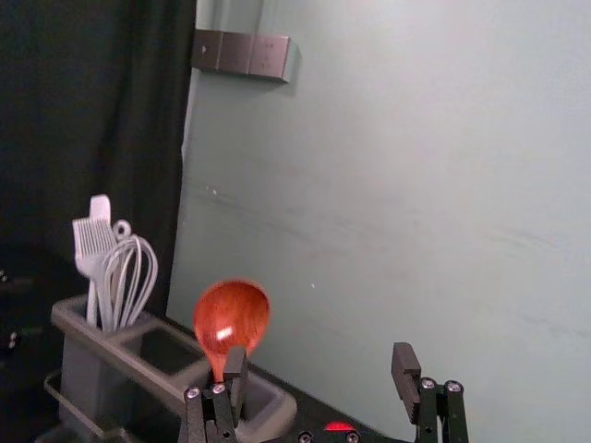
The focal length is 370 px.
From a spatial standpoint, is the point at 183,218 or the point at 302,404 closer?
the point at 302,404

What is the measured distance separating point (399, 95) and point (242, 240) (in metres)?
0.499

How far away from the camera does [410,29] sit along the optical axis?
2.290ft

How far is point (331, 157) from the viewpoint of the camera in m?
0.799

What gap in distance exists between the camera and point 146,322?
1.111ft

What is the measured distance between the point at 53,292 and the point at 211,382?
0.528 meters

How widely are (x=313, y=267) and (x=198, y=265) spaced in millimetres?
349

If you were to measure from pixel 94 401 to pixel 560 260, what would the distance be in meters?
0.726

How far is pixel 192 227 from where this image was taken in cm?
100.0

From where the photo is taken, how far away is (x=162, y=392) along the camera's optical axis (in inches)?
10.43

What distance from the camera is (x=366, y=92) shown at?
0.750 m

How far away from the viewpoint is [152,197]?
0.958m

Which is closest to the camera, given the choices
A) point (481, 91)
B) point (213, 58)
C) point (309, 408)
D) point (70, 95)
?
point (309, 408)

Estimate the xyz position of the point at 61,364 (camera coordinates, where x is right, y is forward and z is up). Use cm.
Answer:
(-31.4, 48.4, -19.1)

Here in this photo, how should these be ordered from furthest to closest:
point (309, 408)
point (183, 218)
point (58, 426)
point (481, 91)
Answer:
point (183, 218)
point (481, 91)
point (309, 408)
point (58, 426)

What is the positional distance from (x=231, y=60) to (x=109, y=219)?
0.620 metres

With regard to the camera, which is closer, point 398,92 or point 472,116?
point 472,116

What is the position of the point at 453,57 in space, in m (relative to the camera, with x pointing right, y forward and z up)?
(0.296, 0.671, 0.307)

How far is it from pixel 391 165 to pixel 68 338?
2.037 feet

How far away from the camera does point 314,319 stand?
2.819ft

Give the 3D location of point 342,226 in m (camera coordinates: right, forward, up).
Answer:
(0.104, 0.806, -0.009)

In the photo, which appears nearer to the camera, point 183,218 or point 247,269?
point 247,269

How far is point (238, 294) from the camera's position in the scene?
29.7 centimetres
